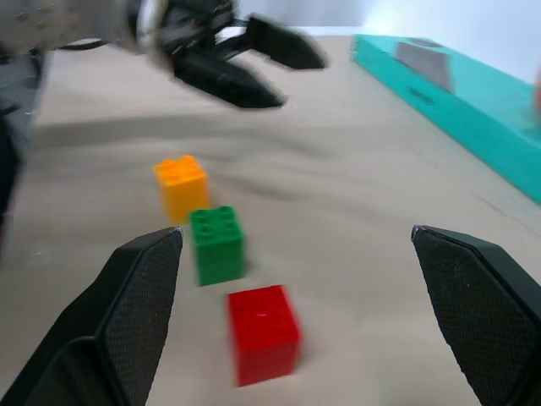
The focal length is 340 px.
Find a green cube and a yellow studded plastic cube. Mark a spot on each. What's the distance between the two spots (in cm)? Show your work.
Green cube: pixel (216, 233), depth ≈ 19.2 cm
Yellow studded plastic cube: pixel (183, 181), depth ≈ 22.8 cm
Difference in the image plane ≈ 4.2 cm
Depth difference = 22.8 - 19.2 = 3.6 cm
Total distance = sqrt(difference in the image plane^2 + depth difference^2) = sqrt(4.2^2 + 3.6^2) = 5.5 cm
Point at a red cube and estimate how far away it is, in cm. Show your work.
Location: (264, 326)
Edges: (258, 289), (272, 378)
Size in pixels = sqrt((272 - 258)^2 + (378 - 289)^2) = 90 px
Actual size ≈ 4.3 cm
Depth = focal length * actual size / size in pixels = 340 * 4.3 / 90 = 16.2 cm
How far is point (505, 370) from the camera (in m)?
0.06
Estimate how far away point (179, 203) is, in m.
0.23
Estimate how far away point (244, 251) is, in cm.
19.8
